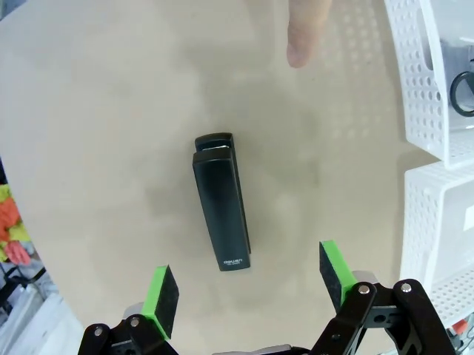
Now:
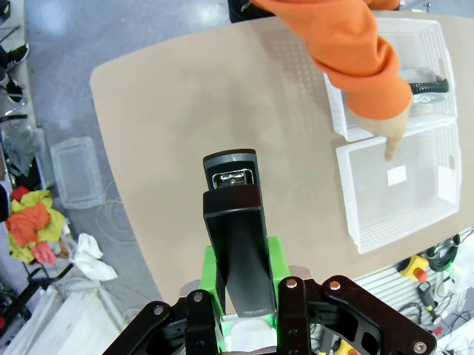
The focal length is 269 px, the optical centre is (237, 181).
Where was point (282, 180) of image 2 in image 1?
[304, 229]
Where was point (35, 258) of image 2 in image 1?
[8, 258]
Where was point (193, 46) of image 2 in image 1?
out of view
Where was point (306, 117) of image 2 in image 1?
[361, 107]
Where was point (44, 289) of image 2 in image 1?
[24, 287]
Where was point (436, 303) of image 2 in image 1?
[461, 342]
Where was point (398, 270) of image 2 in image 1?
hidden
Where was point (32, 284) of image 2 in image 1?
[9, 283]
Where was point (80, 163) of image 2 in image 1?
hidden
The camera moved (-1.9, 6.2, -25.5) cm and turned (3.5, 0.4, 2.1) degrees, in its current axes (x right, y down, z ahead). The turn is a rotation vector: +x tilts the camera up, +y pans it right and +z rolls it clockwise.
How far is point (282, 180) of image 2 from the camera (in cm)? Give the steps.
In image 1: (304, 229)
Lens distortion: small
Corrected for the turn = (304, 229) rotated by (-3.5, -0.4, -2.1) degrees = (305, 244)
Parallax in y = 244 - 180 = 64 px
Pixels from centre = 244 - 181 = 63 px
Depth = (focal length * move down - pixels from centre * move ahead) / parallax = (269 * 6.2 - 63 * (-25.5)) / 64 = (1667.8 - (-1606.5)) / 64 = 3274.3 / 64 = 51.2 cm
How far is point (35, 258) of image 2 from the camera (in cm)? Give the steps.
In image 1: (8, 258)
Lens distortion: too large to triangulate
Depth ≈ 128.9 cm
